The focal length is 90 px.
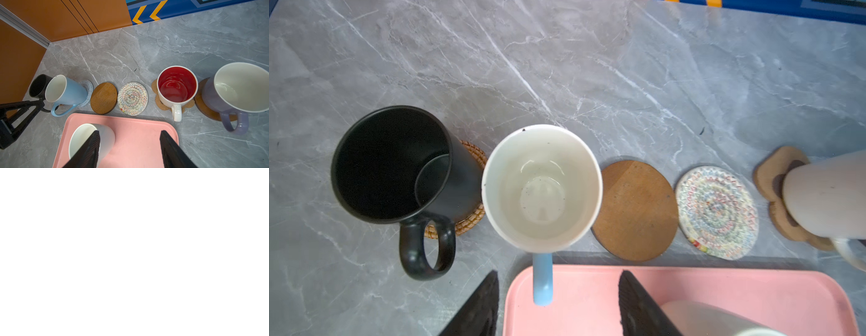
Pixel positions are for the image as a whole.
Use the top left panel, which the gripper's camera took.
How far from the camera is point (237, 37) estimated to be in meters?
0.29

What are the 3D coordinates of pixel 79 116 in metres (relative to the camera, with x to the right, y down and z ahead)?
(-0.193, 0.125, 0.353)

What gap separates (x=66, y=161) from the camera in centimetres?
30.8

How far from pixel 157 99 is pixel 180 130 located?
0.312ft

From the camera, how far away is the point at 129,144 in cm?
27.2

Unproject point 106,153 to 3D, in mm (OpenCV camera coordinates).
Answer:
(-61, 165, 230)

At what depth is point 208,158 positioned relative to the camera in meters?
0.22

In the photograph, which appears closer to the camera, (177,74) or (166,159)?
(166,159)

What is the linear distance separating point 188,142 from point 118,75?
0.938ft

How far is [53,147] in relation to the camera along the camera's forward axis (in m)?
0.34

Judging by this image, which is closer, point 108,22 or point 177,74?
point 177,74

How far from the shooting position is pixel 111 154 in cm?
27.6

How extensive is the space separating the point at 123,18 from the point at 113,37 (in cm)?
9.6

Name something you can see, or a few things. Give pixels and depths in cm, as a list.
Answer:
- lavender mug (240, 88): 21.7 cm
- red-lined white mug (176, 87): 28.1 cm

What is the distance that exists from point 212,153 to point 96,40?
57.9 cm

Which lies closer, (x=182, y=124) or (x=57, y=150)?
(x=182, y=124)

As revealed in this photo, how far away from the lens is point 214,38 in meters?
0.31

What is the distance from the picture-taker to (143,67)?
1.151 feet
